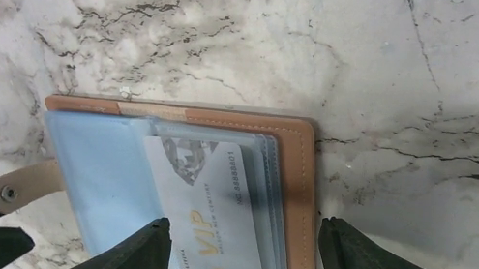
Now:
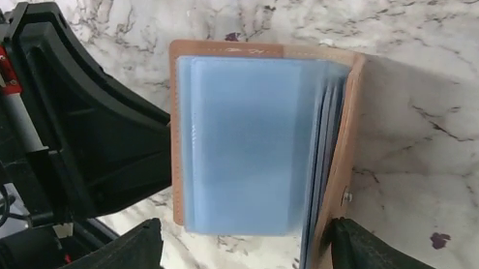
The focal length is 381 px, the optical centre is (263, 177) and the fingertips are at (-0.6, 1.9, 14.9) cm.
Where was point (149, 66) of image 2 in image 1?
[0, 137]
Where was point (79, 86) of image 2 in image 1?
out of view
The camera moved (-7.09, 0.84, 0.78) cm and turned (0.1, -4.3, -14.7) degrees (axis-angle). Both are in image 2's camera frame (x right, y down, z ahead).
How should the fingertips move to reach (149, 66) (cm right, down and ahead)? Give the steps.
Same point in image 1: (0, 137)
Lens distortion: small
Corrected for the turn = (0, 137) rotated by (-0.1, 4.3, 14.7) degrees = (57, 81)
Shift in x = 57 - 149 = -92 px
Pixels from centre = 57 - 263 = -206 px
Depth = (focal length × move right - pixels from centre × move ahead) / shift = (381 × (-7.09) - (-206) × 0.78) / (-92) = (-2701.29 - (-160.68)) / (-92) = -2540.61 / (-92) = 27.6 cm
Right of the camera = (x - centre x) × depth / focal length = (149 - 263) × 27.6 / 381 = -8.3 cm
Down from the camera = (y - centre y) × depth / focal length = (66 - 177) × 27.6 / 381 = -8.0 cm
From the fingertips = (right, down, depth) - fingertips = (-8.3, -8.0, 27.6) - (-0.6, 1.9, 14.9) = (-7.7, -9.9, 12.7) cm
If I closed now, would that point be between the fingertips? no
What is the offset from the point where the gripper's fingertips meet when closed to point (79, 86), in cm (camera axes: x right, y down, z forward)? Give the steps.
Same point in image 1: out of view, so can't triangulate
Estimated depth ≈ 16.7 cm
Right of the camera = (x - centre x) × depth / focal length = (79 - 263) × 16.7 / 381 = -8.1 cm
Down from the camera = (y - centre y) × depth / focal length = (86 - 177) × 16.7 / 381 = -4.0 cm
From the fingertips = (right, down, depth) - fingertips = (-8.1, -4.0, 16.7) - (-0.6, 1.9, 14.9) = (-7.5, -5.9, 1.8) cm
If I closed now, would that point be between the fingertips? no
